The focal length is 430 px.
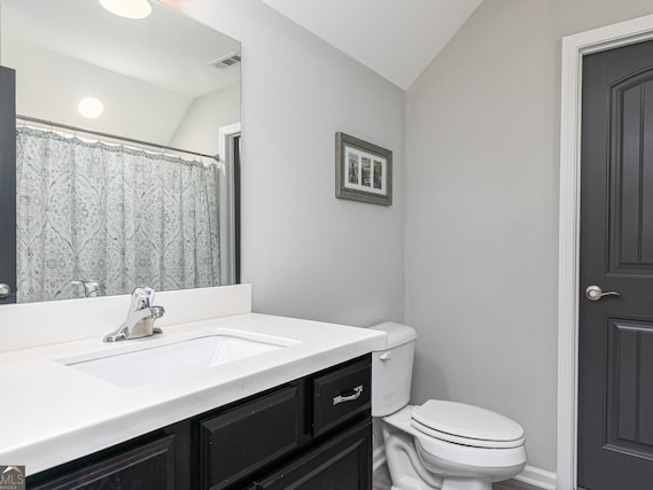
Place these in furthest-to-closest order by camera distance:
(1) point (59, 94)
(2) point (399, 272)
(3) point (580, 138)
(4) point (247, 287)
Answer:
(2) point (399, 272), (3) point (580, 138), (4) point (247, 287), (1) point (59, 94)

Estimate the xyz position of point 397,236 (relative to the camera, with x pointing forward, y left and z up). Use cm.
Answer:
(244, -40, 5)

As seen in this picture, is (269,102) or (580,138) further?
(580,138)

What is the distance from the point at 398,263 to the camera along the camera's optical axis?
2447 millimetres

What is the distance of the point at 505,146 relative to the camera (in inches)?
85.5

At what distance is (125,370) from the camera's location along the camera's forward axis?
999 mm

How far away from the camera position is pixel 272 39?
165 centimetres

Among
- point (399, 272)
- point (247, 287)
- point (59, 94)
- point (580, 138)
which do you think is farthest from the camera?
point (399, 272)

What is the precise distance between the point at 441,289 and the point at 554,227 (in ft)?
2.12

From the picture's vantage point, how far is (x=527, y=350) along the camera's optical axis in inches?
83.0

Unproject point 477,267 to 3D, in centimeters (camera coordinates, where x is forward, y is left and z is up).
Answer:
(226, -79, -12)

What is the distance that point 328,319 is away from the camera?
6.25ft

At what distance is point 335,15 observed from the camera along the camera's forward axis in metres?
1.81

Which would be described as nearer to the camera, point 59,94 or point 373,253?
point 59,94

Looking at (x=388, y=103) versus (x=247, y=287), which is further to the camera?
(x=388, y=103)

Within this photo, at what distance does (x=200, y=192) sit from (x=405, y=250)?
4.62 feet

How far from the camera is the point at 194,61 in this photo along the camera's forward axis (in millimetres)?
1413

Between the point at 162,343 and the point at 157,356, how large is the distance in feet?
0.10

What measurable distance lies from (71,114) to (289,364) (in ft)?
2.80

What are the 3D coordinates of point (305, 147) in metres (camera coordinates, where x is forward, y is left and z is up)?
(1.79, 0.09, 0.41)

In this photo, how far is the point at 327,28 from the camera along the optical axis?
1.84 metres

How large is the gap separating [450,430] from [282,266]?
2.98 ft

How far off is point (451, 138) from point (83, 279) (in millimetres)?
1920
